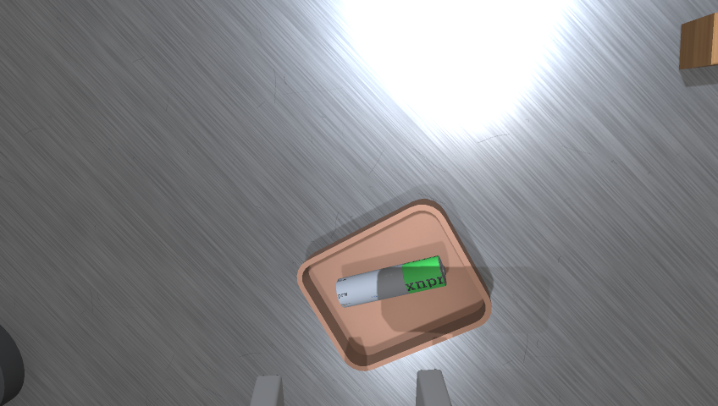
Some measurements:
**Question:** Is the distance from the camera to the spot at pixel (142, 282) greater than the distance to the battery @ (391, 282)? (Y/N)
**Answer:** Y.

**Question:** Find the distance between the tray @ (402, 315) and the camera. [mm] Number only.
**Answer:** 272

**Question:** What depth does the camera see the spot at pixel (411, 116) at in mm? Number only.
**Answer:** 246

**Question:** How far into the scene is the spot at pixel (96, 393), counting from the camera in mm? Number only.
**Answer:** 348

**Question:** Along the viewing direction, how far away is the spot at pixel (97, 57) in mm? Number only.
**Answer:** 280

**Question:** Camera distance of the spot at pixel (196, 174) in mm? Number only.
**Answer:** 284

